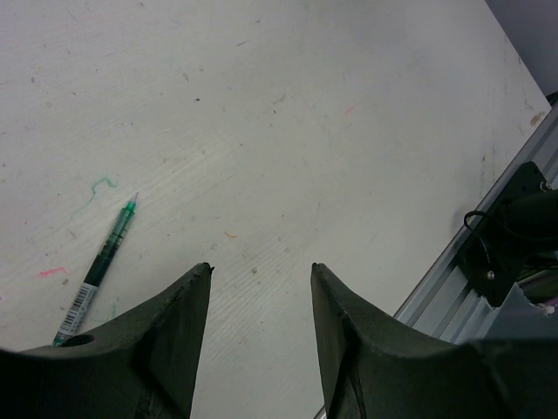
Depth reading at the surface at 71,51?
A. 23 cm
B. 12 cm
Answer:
A.
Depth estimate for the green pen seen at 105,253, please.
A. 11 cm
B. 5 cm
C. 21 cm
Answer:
C.
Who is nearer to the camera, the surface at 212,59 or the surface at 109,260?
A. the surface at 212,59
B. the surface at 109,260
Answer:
B.
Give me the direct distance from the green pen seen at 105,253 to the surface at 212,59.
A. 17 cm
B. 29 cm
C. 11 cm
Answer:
A.
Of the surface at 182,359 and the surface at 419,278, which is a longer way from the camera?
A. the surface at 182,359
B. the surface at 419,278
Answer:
B.
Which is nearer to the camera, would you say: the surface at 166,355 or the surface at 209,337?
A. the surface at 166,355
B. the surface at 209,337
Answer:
A.
